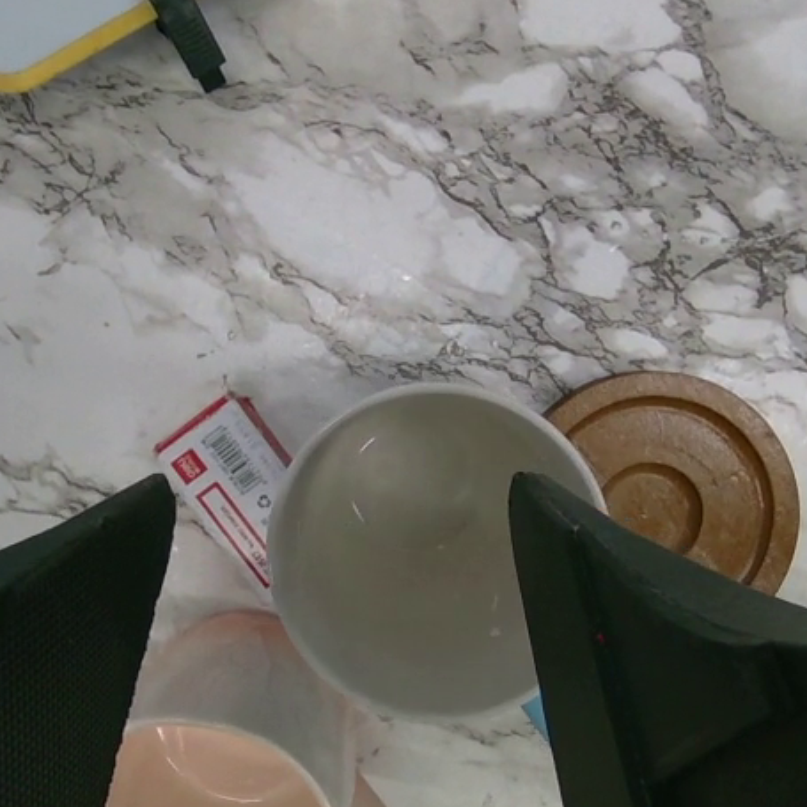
If the brown saucer at (694,472) were pushed to the right in the image, would it end up nearer the photo's centre? -> no
Suppose the right side of the image were blacked out. Would the brown saucer at (694,472) be hidden? -> yes
